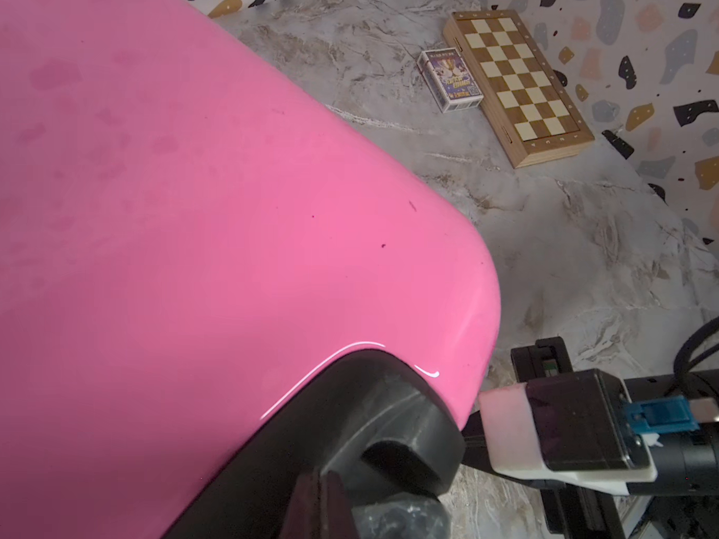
> Range to the point at (676,270)?
Options: 530 mm | 266 mm
530 mm
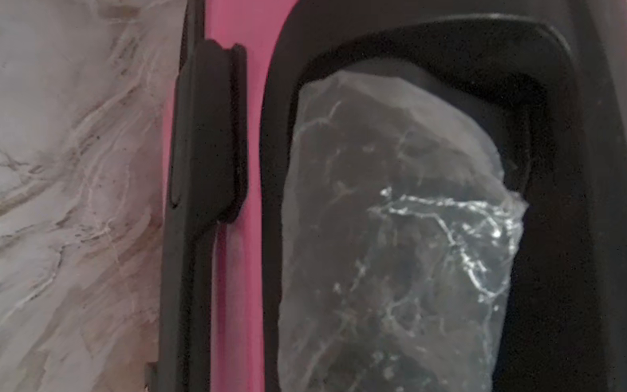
> Range to the point at (504,87)?
Options: 88 mm | 43 mm | 61 mm | 126 mm
126 mm
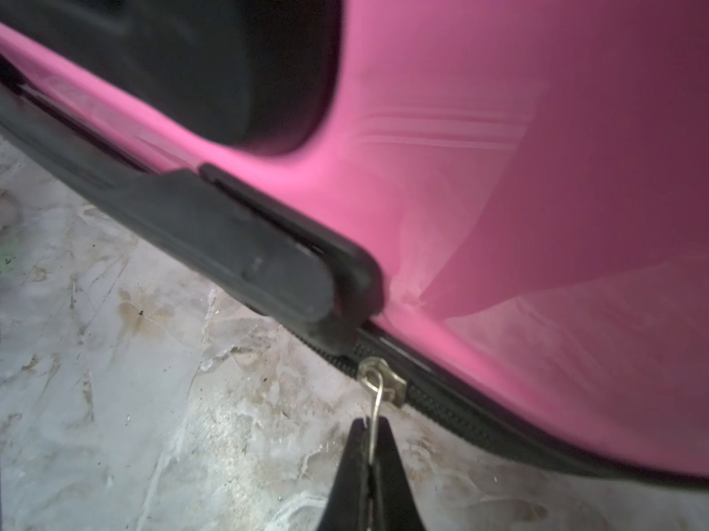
> Range to the point at (35,282)?
Options: 136 mm | 271 mm
271 mm
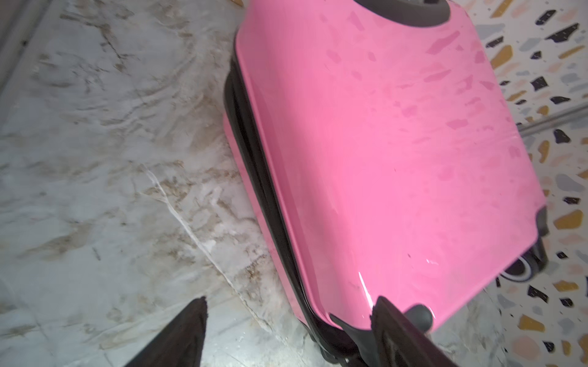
> Range to the point at (162,254)?
Options: 523 mm | 285 mm
285 mm
